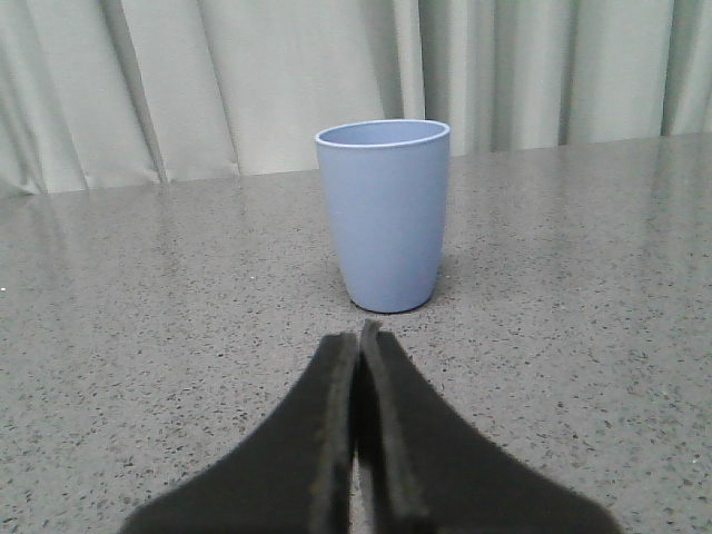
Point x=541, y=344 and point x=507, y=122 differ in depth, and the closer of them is point x=541, y=344.
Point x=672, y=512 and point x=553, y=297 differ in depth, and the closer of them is point x=672, y=512.
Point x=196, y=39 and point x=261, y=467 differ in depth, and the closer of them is point x=261, y=467.
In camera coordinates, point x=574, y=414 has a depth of 0.235 metres.
